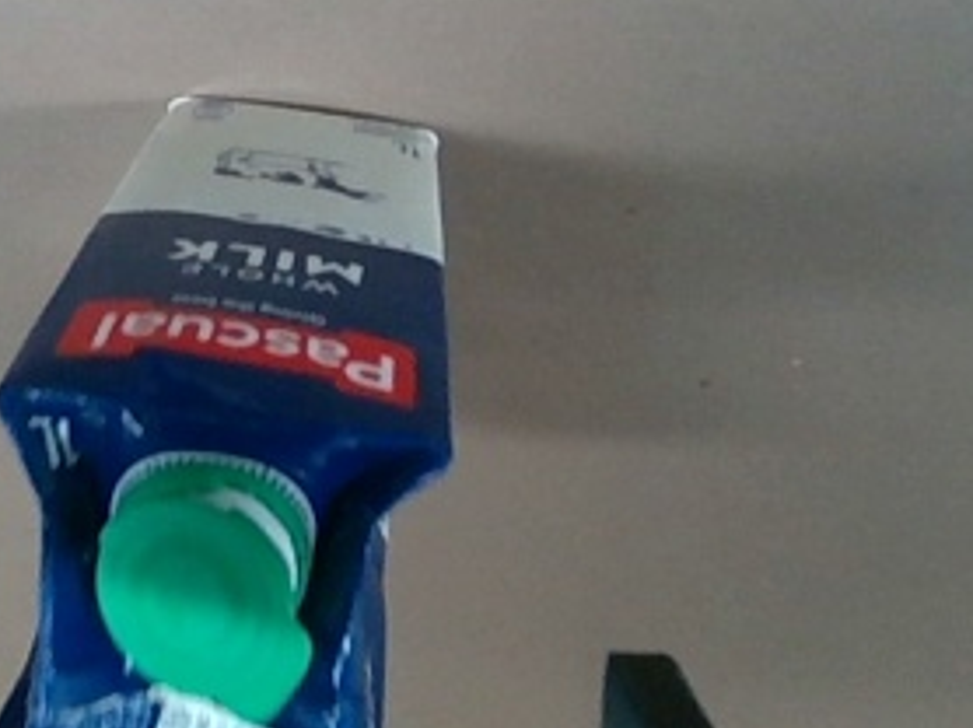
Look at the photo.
Q1. Am I right that the green cap is wider than 0.045 meters?
A1. no

Q2. I'd like the distance from the camera to the green cap. Use m. Leave out the unit.
A2. 0.181

